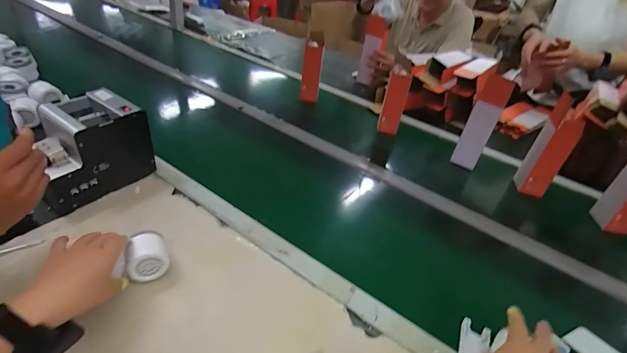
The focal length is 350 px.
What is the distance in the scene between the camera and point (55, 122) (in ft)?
1.86

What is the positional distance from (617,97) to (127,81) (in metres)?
1.55

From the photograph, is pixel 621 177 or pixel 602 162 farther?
pixel 602 162

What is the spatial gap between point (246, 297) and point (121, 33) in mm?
1358

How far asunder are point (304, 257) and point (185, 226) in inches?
8.48

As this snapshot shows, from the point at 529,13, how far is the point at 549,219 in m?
0.81

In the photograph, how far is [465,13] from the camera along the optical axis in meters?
1.30

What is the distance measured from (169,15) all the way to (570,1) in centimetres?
152.2

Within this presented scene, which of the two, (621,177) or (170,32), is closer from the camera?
(621,177)

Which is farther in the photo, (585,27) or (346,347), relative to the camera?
(585,27)

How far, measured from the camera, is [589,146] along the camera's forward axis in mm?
907

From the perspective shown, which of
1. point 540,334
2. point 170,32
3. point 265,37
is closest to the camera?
point 540,334

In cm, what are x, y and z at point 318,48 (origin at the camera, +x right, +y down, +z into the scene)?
(1.4, -36.3, 98.4)

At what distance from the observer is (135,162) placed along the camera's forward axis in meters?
0.66

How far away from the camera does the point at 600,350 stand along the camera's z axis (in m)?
0.49

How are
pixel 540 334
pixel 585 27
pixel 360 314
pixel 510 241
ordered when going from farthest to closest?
pixel 585 27 → pixel 510 241 → pixel 360 314 → pixel 540 334

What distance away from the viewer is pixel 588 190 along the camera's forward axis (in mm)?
828

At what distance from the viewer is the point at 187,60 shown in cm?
161.6

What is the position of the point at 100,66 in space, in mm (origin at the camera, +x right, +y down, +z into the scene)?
(-829, -430, 1353)

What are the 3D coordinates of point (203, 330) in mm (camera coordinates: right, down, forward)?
(-148, 208, 467)

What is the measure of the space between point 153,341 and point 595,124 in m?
1.06

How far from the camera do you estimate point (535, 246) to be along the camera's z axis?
2.284 ft

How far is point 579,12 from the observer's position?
1082 millimetres
